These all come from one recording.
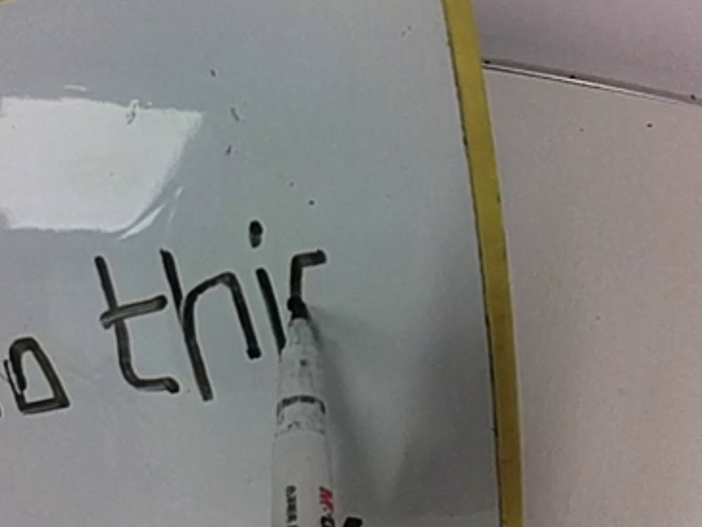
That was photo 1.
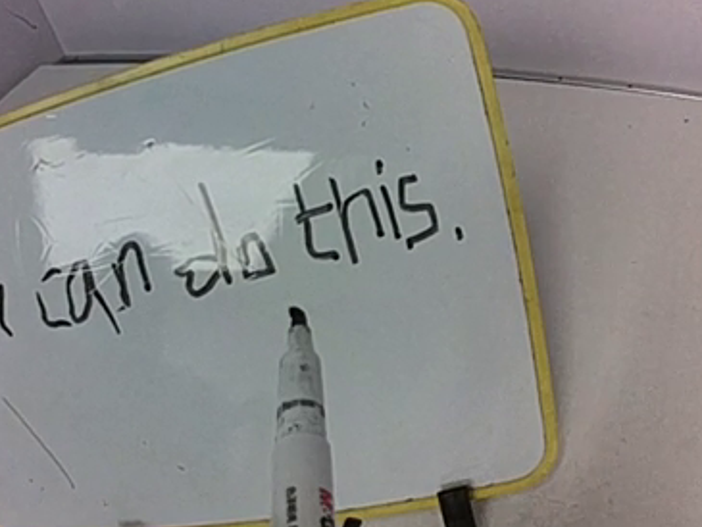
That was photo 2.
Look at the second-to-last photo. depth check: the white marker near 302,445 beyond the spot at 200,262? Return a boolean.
false
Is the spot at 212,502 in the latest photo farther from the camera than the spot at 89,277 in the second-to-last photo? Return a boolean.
true
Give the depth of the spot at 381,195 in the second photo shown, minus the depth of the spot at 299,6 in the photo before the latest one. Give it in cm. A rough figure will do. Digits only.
13
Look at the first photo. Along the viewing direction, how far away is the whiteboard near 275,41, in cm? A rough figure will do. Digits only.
12
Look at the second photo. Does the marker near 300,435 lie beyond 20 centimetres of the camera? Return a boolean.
false
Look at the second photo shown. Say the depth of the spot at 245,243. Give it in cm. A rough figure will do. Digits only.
25
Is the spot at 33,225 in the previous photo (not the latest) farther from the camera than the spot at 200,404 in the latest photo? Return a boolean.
false
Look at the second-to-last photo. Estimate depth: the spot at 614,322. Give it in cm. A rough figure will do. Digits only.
29
